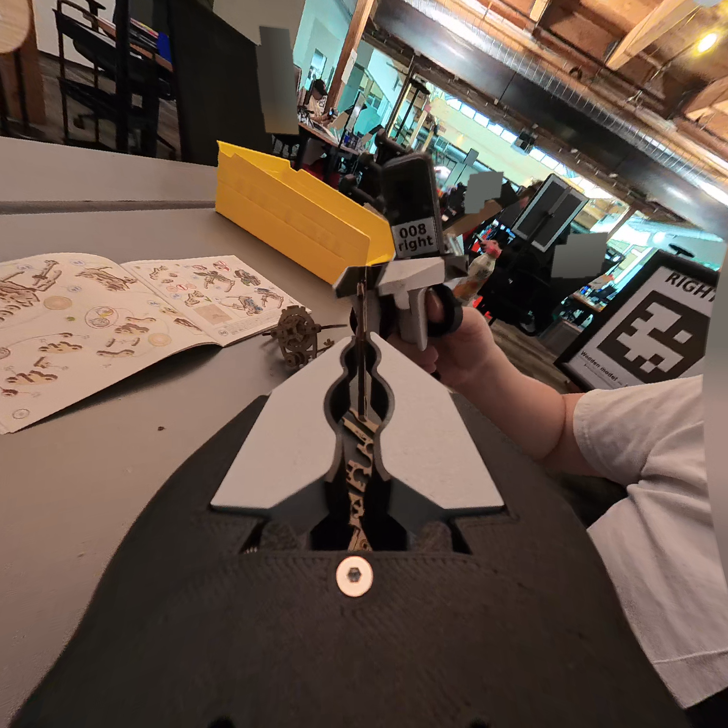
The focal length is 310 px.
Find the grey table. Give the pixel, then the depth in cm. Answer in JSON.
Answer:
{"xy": [98, 492], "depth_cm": 16.3}

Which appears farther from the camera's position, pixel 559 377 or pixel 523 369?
pixel 559 377

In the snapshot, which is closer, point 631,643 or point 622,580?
point 631,643

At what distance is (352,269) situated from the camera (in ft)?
0.543

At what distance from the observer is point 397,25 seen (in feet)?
15.641

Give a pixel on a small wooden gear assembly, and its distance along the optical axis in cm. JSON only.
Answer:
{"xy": [293, 334], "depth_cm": 29.6}

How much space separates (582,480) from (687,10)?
4450 millimetres

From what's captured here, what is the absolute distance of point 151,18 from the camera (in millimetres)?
2366

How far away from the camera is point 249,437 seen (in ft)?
0.266

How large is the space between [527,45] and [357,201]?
544.4 cm

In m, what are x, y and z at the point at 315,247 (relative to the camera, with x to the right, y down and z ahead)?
(-0.078, -0.187, 0.492)

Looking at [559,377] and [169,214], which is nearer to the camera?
[169,214]

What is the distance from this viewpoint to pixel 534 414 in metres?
0.333

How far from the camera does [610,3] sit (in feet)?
11.975

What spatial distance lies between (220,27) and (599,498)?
2.628 metres

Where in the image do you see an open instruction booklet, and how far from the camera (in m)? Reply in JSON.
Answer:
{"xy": [118, 315], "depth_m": 0.238}

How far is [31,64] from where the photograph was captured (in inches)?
72.75

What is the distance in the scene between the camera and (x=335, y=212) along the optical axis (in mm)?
652

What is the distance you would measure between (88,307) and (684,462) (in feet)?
1.603

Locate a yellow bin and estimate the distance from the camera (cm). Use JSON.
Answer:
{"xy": [295, 220], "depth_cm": 48.0}

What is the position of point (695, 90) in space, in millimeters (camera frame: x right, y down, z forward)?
(4303, -3551, 3959)
